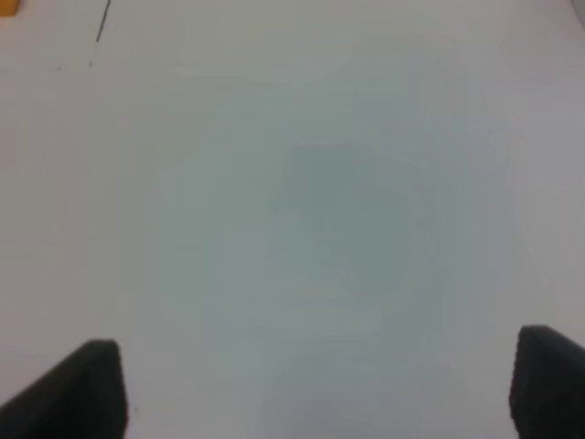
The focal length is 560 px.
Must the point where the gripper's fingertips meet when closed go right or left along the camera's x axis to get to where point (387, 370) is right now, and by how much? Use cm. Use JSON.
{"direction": "right", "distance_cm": 5.5}

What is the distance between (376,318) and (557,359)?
10.60 inches

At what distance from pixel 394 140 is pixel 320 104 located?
0.073 meters

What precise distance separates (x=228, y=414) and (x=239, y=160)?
0.651ft

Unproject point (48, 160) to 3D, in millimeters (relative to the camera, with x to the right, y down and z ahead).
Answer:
(-191, -47, 437)

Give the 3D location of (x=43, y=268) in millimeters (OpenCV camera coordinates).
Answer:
(-170, 33, 382)

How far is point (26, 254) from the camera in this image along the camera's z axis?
1.271 ft

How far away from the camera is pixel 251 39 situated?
53.0cm

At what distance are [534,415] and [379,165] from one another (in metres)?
0.344

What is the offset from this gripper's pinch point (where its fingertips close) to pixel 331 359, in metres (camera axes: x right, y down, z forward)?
(0.021, 0.058, 0.230)

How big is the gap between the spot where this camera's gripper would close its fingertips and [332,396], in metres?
0.231

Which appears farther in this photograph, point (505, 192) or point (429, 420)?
point (505, 192)

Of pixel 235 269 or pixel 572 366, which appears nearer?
pixel 572 366

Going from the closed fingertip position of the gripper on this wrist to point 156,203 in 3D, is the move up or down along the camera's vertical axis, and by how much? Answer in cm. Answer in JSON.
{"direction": "up", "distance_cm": 4.2}

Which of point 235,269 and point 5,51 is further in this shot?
point 5,51

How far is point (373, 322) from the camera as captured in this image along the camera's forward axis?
1.199 ft

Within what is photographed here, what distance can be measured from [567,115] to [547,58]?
0.073 meters

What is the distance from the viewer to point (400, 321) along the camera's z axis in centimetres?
36.6

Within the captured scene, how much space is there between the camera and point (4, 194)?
416 millimetres

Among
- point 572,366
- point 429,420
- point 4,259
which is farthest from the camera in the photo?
point 4,259

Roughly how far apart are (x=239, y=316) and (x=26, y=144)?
230 millimetres

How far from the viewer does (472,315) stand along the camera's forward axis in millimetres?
370

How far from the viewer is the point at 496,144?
455 mm

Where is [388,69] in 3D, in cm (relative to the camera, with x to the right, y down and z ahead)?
(8.5, -13.7, 50.9)

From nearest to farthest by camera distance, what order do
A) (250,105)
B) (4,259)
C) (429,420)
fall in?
(429,420) < (4,259) < (250,105)

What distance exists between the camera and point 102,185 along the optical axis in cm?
42.5

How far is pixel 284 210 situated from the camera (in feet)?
1.366
